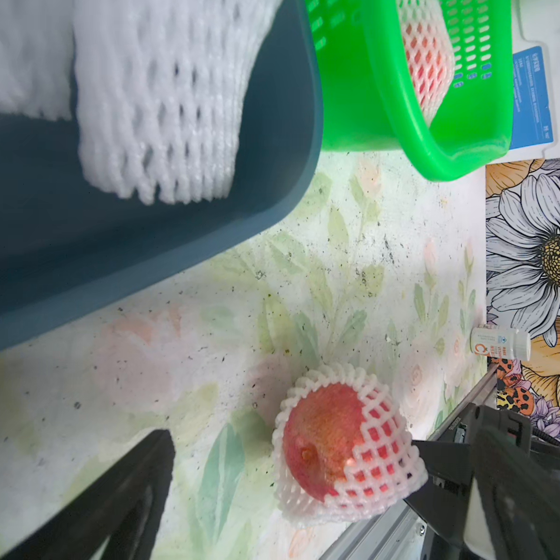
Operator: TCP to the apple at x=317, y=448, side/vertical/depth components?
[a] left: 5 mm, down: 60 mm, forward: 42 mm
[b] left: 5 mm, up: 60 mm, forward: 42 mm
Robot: [a] left: 5 mm, down: 60 mm, forward: 42 mm
